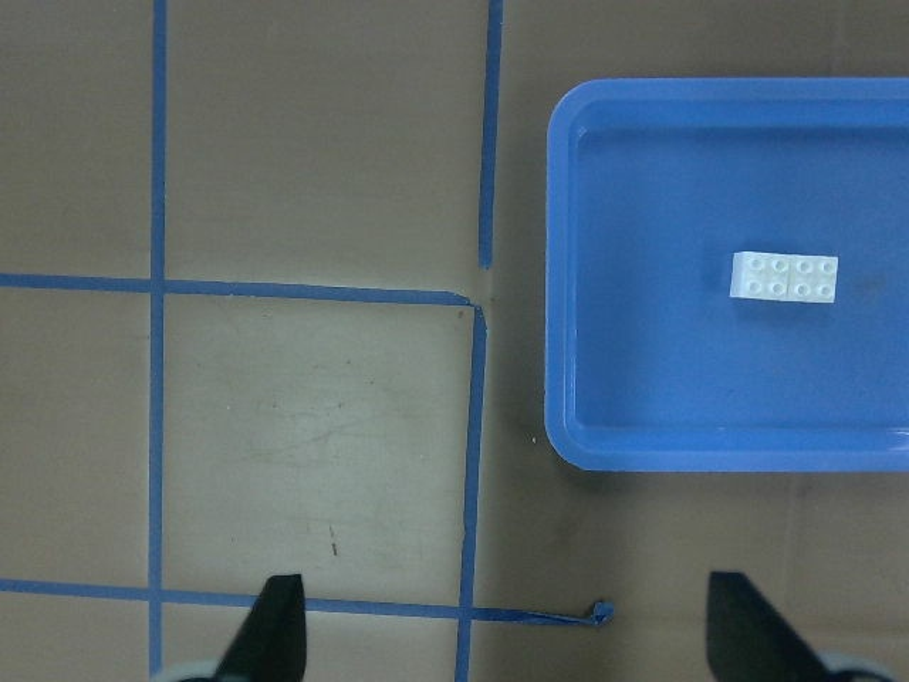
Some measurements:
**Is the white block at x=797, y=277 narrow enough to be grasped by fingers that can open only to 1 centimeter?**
No.

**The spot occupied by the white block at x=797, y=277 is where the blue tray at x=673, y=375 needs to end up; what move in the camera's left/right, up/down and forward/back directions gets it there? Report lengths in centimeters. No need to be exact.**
Right by 8 centimeters, up by 7 centimeters, back by 3 centimeters.

